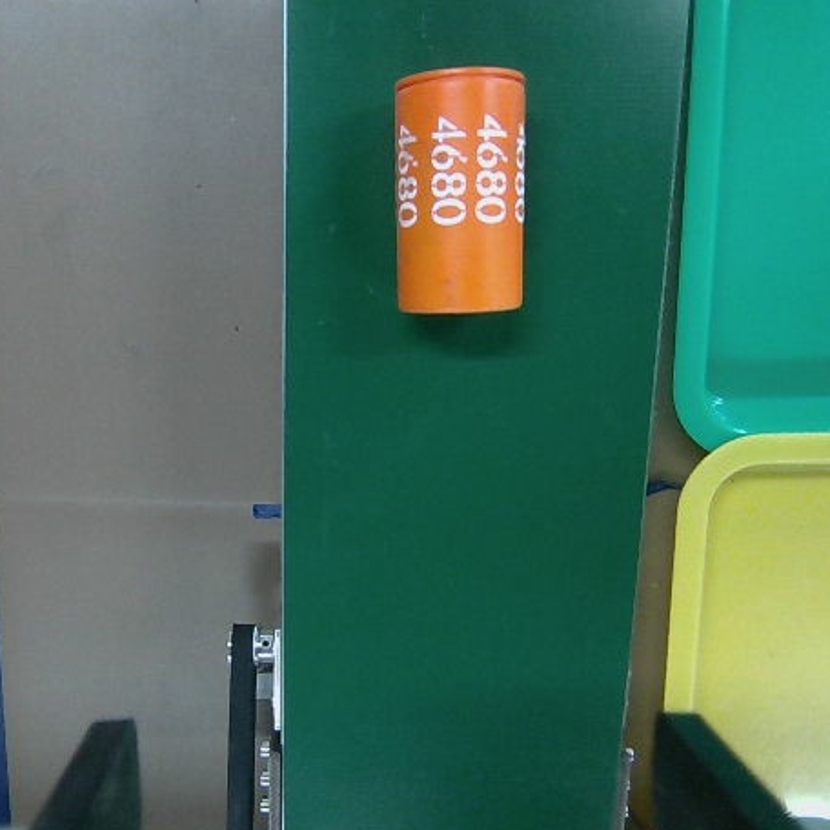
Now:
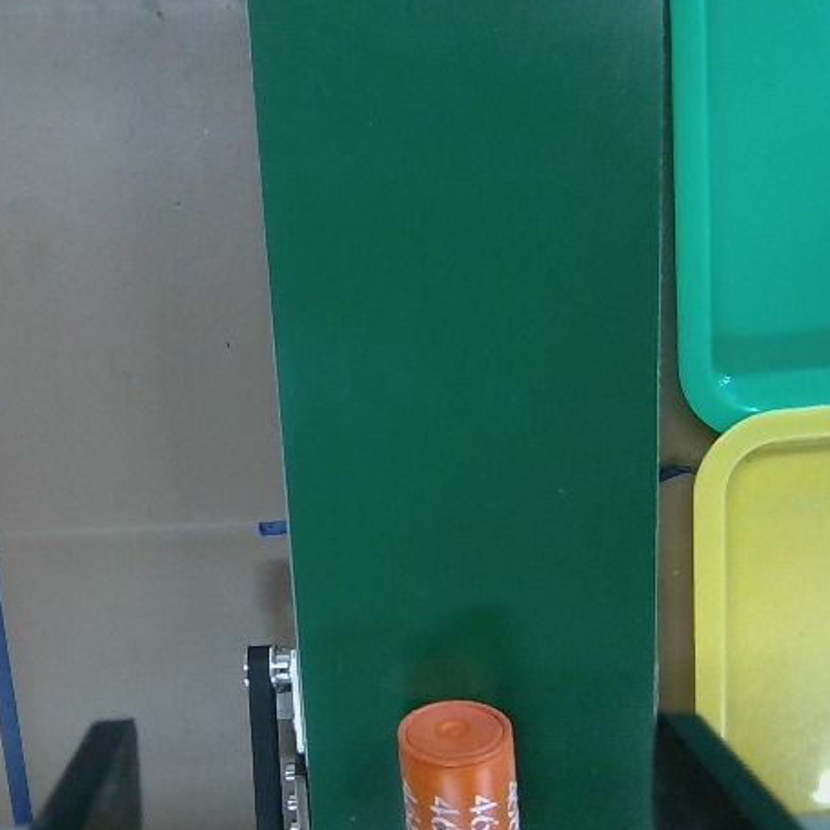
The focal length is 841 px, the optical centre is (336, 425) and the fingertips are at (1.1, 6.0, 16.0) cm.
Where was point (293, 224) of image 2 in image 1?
[313, 216]
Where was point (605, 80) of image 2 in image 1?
[622, 102]
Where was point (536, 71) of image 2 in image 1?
[556, 86]
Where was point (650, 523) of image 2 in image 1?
[633, 533]
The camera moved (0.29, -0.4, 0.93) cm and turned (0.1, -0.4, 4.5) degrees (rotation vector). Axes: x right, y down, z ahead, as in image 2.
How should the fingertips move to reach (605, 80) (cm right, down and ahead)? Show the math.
Match in image 1: (622, 102)
Lens distortion: small
Without the rotation = (622, 102) rotated by (-0.1, 0.4, -4.5) degrees = (602, 81)
Disparity in x = 602 - 605 = -3 px, too small to triangulate
Depth by eye ≈ 30.2 cm
Right of the camera = (x - centre x) · depth / focal length = (605 - 336) · 30.2 / 841 = 9.7 cm
Down from the camera = (y - centre y) · depth / focal length = (80 - 425) · 30.2 / 841 = -12.4 cm
Offset = (right, down, depth) - fingertips = (9.7, -12.4, 30.2) - (1.1, 6.0, 16.0) = (8.6, -18.4, 14.2) cm
Would closing now pinch that exact spot? no
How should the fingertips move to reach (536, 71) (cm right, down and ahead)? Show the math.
Match in image 1: (556, 86)
Lens distortion: small
Without the rotation = (556, 86) rotated by (-0.1, 0.4, -4.5) degrees = (535, 71)
Disparity in x = 535 - 536 = -1 px, too small to triangulate
Depth by eye ≈ 30.2 cm
Right of the camera = (x - centre x) · depth / focal length = (536 - 336) · 30.2 / 841 = 7.2 cm
Down from the camera = (y - centre y) · depth / focal length = (71 - 425) · 30.2 / 841 = -12.7 cm
Offset = (right, down, depth) - fingertips = (7.2, -12.7, 30.2) - (1.1, 6.0, 16.0) = (6.1, -18.7, 14.2) cm
Would closing now pinch that exact spot? no
